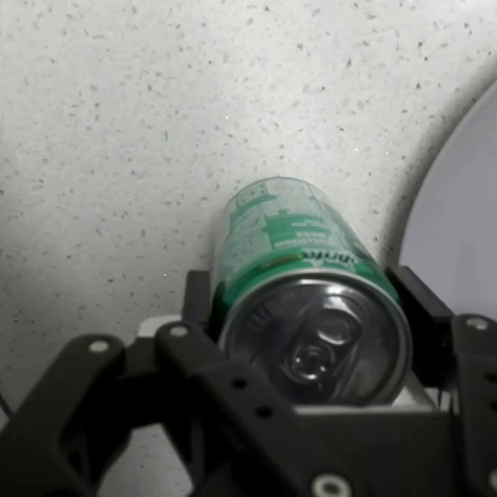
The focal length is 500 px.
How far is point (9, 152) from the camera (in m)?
0.25
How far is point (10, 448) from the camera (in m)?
0.08
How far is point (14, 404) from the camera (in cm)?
31.2
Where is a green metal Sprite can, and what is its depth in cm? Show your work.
Location: (309, 318)
Opposite edges: (215, 288), (395, 293)
Size in the image = sqrt((395 - 215)^2 + (293 - 288)^2) = 180 px
True size: about 5.1 cm
Depth = focal length * true size / size in the image = 500 * 5.1 / 180 = 14.2 cm
